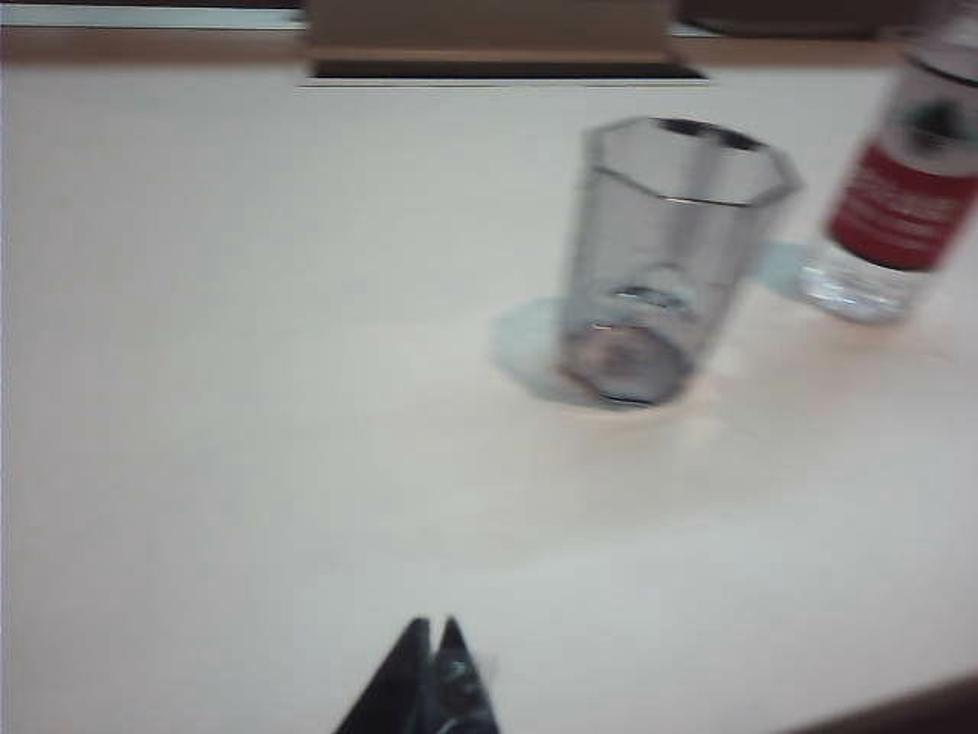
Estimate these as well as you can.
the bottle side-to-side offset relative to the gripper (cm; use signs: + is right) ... 19.8
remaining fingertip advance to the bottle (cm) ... 26.6
